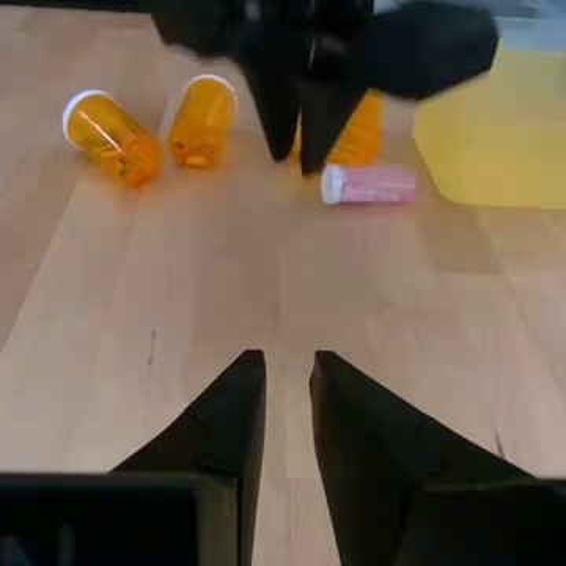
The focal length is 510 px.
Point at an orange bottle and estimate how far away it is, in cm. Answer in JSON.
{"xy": [104, 132], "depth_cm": 34.9}
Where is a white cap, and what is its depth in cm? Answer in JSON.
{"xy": [335, 178], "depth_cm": 33.9}
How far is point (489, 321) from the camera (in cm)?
28.8
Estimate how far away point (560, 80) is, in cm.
41.2
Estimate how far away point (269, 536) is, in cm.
19.8
